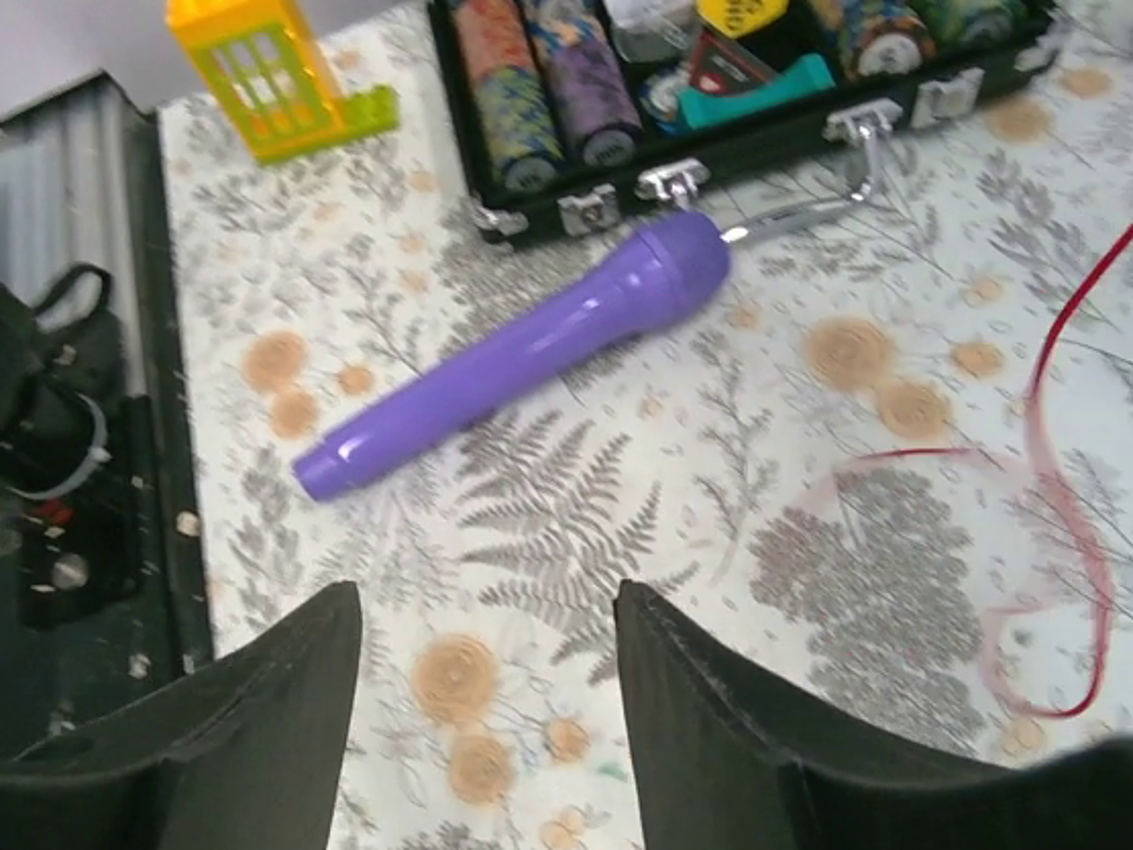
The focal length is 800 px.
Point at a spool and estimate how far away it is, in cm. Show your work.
Location: (522, 141)
Opposite edges: (475, 102), (543, 84)
Apparent size = √((543 − 475)² + (102 − 84)²) = 70 px
Real size ≈ 3.9 cm
Depth = focal length × real size / apparent size = 800 × 3.9 / 70 = 44.6 cm
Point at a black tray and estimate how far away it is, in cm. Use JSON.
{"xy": [589, 198], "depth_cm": 40.5}
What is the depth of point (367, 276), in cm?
46.4
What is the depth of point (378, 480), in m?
0.410
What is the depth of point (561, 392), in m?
0.404
